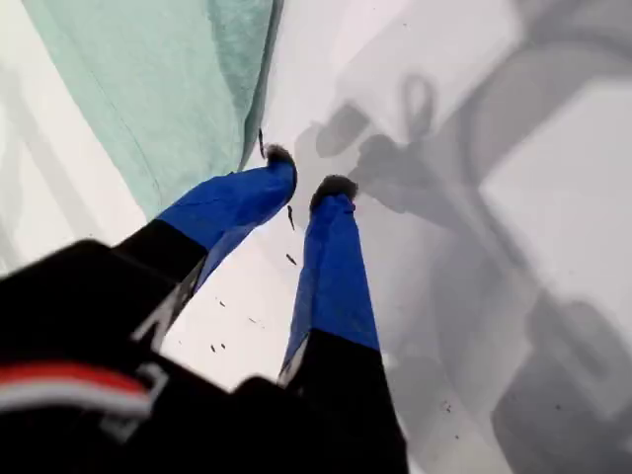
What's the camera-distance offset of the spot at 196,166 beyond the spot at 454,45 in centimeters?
12.2
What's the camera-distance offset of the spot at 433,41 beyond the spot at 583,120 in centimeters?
2.1
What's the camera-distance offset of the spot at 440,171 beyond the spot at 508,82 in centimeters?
2.3
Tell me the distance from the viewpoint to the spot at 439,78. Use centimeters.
15.3
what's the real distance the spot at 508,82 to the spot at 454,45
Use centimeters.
2.0
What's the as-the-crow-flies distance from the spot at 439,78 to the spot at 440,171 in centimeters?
3.0
